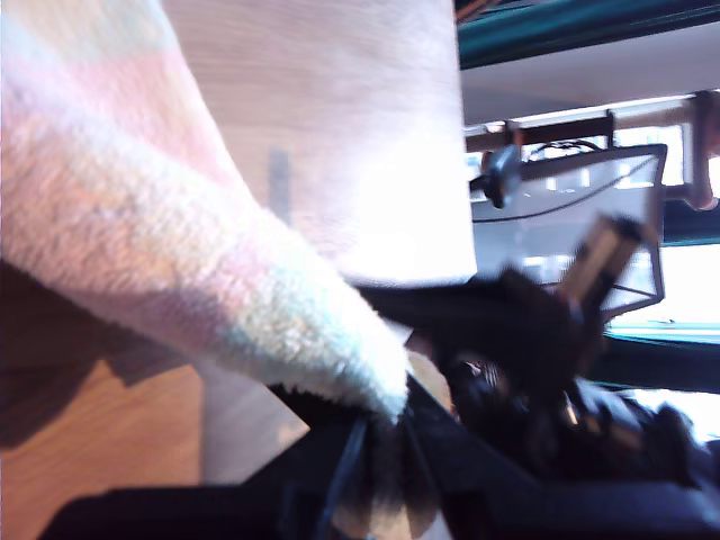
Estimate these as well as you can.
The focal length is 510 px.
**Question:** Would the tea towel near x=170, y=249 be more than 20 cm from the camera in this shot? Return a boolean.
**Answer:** false

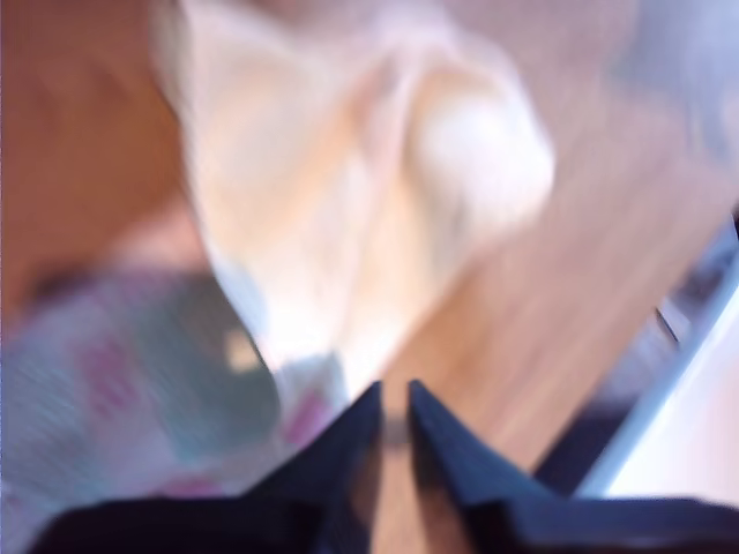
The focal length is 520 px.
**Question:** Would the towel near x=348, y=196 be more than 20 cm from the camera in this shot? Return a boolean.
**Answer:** true

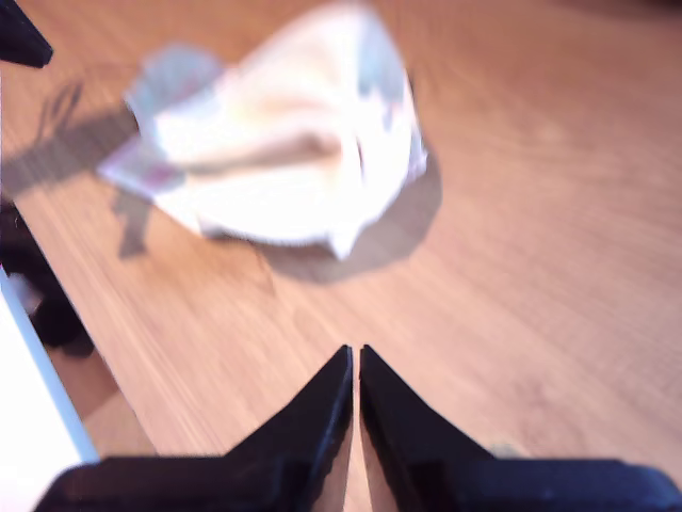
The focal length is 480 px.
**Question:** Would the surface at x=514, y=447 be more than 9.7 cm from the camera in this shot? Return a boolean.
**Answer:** true

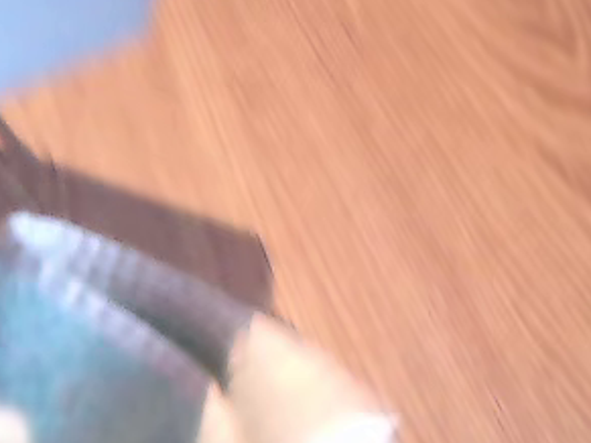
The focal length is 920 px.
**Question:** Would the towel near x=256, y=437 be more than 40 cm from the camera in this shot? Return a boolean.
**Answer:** false

